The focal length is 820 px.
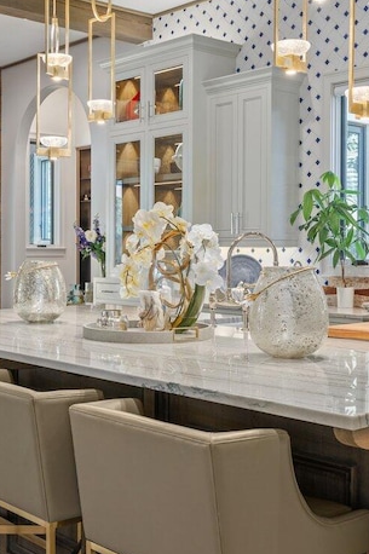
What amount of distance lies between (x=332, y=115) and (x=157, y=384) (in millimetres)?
3805

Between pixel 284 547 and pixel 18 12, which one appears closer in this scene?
pixel 284 547

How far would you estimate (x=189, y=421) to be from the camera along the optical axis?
223 cm

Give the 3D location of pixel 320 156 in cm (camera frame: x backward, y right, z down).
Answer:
(-535, 87, -78)

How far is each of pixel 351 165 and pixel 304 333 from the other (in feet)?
11.1

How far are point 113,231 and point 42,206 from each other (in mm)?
2642

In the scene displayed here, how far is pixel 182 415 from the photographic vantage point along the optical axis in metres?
2.25

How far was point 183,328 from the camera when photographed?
8.74ft

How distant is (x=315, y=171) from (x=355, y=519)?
3.88 m

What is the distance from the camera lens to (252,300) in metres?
2.23

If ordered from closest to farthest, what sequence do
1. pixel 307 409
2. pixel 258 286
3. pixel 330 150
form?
pixel 307 409
pixel 258 286
pixel 330 150

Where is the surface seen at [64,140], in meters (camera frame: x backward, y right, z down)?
(-3.20, -0.47, -0.53)

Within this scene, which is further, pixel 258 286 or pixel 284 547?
pixel 258 286

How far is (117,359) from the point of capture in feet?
7.22

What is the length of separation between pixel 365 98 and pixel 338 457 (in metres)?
1.06

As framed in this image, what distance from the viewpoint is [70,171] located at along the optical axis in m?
8.05

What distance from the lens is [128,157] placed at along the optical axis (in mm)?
6139

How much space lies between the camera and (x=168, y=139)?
5810 mm

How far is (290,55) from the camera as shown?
2343 mm

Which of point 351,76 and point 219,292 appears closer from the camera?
point 351,76

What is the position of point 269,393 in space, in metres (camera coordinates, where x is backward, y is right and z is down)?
(-1.70, 0.17, 0.24)

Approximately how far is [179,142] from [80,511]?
13.1 ft

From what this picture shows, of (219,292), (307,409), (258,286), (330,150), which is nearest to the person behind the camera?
(307,409)
